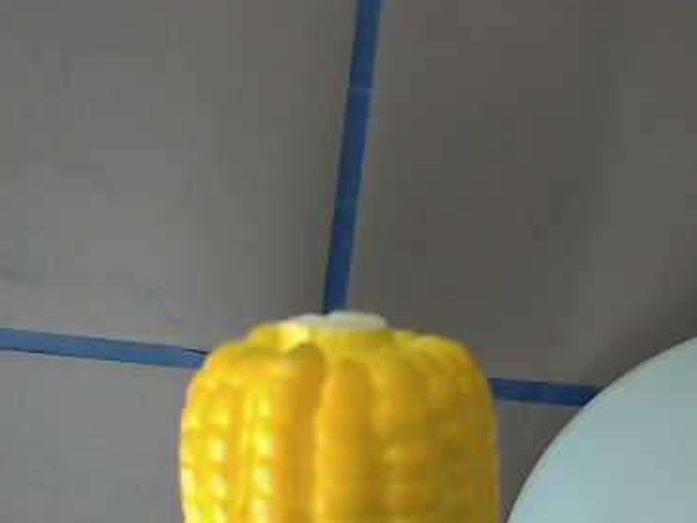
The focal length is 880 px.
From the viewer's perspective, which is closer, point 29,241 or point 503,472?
point 29,241

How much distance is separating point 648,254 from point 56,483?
0.281 m

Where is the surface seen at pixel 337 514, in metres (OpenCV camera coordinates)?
(-0.002, 0.036, 0.124)

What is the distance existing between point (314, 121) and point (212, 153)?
4.4 cm

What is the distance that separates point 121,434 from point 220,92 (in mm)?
157

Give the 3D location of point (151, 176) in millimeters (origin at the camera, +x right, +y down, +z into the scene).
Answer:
(-83, -36, 371)

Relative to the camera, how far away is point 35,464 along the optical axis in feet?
1.275

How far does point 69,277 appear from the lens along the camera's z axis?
14.81 inches

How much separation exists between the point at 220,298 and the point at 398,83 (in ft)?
0.385

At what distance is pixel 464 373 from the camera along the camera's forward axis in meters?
0.137

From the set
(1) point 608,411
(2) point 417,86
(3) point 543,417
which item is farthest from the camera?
(3) point 543,417

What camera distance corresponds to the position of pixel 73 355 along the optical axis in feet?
1.252

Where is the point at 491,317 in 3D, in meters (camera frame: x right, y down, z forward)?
(0.062, 0.025, 0.390)

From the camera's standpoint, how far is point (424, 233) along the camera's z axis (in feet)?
1.254

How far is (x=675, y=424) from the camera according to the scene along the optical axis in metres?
0.316

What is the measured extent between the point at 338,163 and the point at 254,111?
4.1cm

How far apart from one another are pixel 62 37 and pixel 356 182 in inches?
5.33

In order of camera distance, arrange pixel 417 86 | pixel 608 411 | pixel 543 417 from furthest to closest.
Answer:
pixel 543 417
pixel 417 86
pixel 608 411

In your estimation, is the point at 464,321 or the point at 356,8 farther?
the point at 464,321

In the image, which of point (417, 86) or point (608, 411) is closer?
point (608, 411)

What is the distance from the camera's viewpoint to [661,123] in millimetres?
381

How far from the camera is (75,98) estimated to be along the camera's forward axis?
1.195 feet

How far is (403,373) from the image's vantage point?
0.131 m
